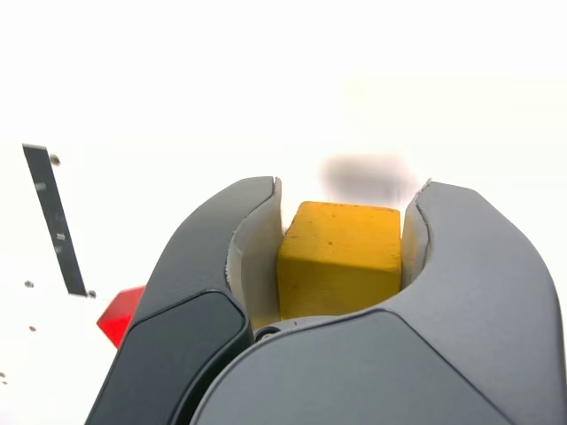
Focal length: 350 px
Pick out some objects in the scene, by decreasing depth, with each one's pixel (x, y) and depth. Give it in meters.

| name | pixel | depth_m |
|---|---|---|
| red block | [113, 322] | 0.280 |
| black metal strip | [37, 158] | 0.261 |

